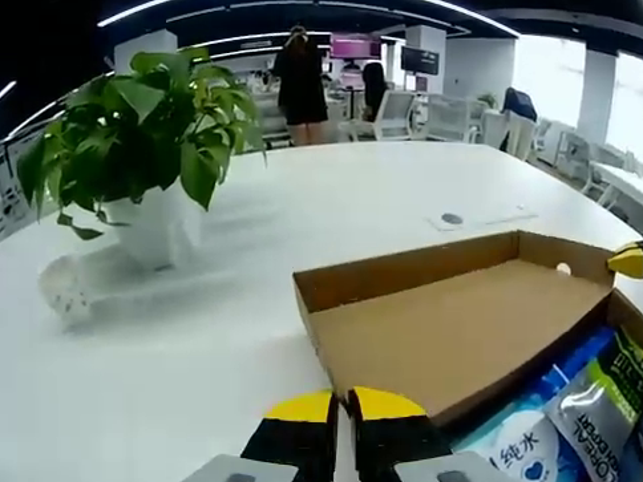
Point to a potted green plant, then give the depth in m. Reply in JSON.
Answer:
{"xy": [130, 149], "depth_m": 0.242}

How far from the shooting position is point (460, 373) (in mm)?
135

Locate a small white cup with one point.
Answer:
[64,288]

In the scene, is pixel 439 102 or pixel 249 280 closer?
pixel 249 280

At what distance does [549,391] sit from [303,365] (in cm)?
21.4

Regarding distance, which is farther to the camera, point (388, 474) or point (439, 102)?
point (439, 102)

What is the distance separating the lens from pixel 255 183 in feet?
2.09

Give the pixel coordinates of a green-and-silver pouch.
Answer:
[602, 408]

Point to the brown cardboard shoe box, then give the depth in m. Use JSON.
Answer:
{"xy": [443, 336], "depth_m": 0.175}

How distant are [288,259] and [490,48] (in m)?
6.74

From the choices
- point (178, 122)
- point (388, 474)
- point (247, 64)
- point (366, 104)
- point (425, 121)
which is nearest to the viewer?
point (388, 474)

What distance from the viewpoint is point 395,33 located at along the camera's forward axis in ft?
18.34

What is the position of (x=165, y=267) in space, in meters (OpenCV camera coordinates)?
(-0.237, 0.035, 0.377)

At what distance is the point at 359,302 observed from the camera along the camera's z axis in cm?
24.8

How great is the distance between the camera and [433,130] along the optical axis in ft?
9.28

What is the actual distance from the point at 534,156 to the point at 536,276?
4.95m

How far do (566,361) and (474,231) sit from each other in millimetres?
304

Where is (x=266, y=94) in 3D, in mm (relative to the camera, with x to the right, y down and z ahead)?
(-609, -1559, 2671)

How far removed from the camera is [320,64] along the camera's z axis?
2.33m

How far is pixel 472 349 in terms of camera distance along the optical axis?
0.503 ft

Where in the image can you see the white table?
(110, 401)

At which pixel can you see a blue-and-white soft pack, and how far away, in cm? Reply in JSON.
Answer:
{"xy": [518, 448], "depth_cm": 11.6}

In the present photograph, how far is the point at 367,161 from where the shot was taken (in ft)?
2.46
